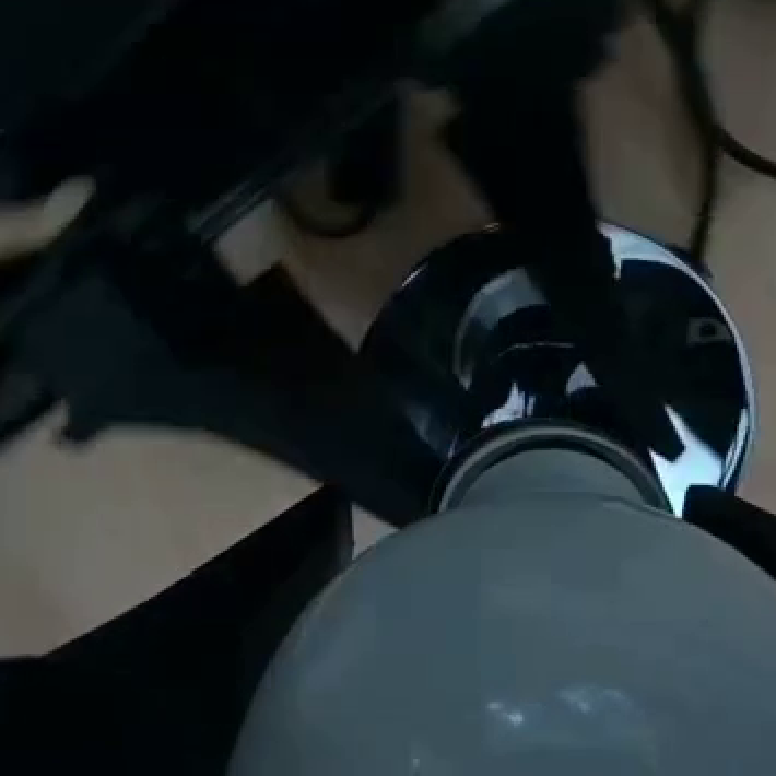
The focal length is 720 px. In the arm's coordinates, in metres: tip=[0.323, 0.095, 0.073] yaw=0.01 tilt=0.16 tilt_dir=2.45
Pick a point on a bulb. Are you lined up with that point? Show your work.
Bulb: at (589, 626)
Going straight down, the gripper lands at: (529, 372)
Offset right in the image ≈ 0.007 m
Offset up in the image ≈ 0.015 m (measured parallel to the ground, though from here the point appears below the landing spot)
Image right, in the arm's axes = (cos(yaw), sin(yaw)) = (cos(0.01), sin(0.01)) = (1.000, 0.010)
Image up, in the arm's axes = (-sin(yaw), cos(yaw)) = (-0.010, 1.000)
Move = offset right * image right + offset up * image up = 0.007 * (1.000, 0.010) + 0.015 * (-0.010, 1.000) = (0.007, 0.015) m
New position = tip + move = (0.323, 0.095) + (0.007, 0.015) = (0.330, 0.110) m
Distance to move = sqrt(0.007^2 + 0.015^2) = 0.017 m
Lined up (within 0.02 m)? 0.017 < 0.02, so yes
